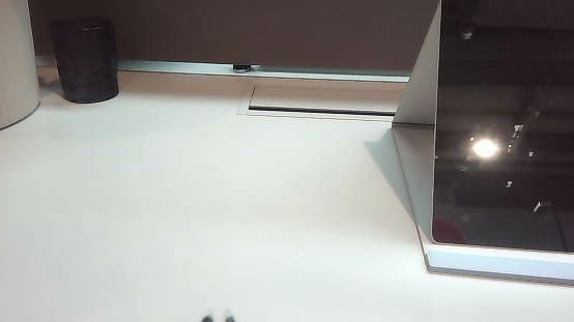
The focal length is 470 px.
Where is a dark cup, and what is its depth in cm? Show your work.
Pixel: (85, 50)
Edge pixels: (80, 17), (89, 102)
Size in the image = √((89 − 80)² + (102 − 17)²) = 85 px
True size ≈ 11.1 cm
Depth = focal length × true size / size in the image = 470 × 11.1 / 85 = 61.4 cm
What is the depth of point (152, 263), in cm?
35.5
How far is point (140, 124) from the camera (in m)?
0.580
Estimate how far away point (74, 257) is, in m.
0.362
